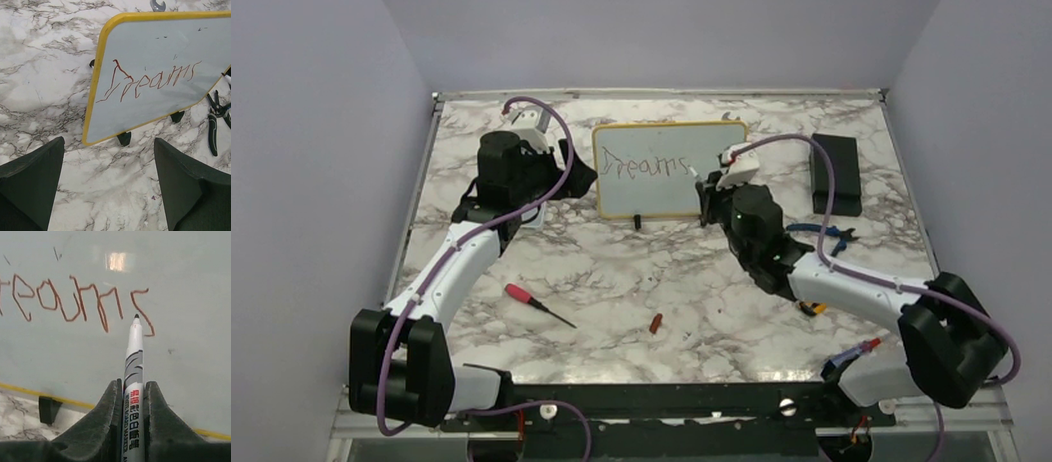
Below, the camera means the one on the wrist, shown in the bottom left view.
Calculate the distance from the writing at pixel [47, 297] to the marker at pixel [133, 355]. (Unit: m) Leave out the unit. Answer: 0.123
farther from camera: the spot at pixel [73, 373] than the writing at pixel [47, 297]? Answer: yes
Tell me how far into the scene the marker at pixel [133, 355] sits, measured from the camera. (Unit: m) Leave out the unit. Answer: 0.154
